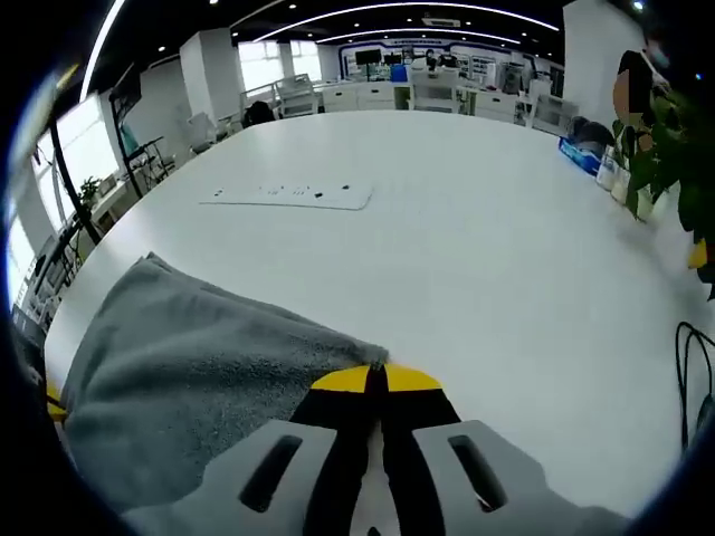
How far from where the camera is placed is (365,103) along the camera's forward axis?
2.081 meters

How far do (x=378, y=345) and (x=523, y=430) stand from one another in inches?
4.29

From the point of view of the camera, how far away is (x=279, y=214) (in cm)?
25.5

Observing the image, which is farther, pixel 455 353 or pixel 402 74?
pixel 402 74

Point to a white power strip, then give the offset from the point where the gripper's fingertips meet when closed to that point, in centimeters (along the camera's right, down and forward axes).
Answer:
(285, 195), offset (-12.2, -14.0, 15.9)

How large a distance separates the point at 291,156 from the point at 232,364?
0.391m

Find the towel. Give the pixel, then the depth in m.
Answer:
[191,379], 0.106 m

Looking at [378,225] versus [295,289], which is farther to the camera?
[378,225]

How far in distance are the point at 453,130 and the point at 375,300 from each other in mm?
495

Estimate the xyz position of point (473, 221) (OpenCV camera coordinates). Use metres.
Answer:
(0.103, -0.040, 0.222)

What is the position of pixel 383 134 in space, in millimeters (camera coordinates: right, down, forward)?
(28, -267, 451)

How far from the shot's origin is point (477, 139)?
0.425m

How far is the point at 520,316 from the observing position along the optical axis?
0.471 feet

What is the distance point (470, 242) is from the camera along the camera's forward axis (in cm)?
20.0

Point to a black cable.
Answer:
[687, 370]

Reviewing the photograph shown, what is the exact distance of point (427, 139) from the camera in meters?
0.418

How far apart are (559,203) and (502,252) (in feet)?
0.553

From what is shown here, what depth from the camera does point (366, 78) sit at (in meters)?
4.334

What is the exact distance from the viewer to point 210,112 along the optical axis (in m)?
2.634

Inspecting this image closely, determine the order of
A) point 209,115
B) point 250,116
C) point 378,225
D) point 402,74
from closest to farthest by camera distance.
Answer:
point 378,225
point 250,116
point 402,74
point 209,115
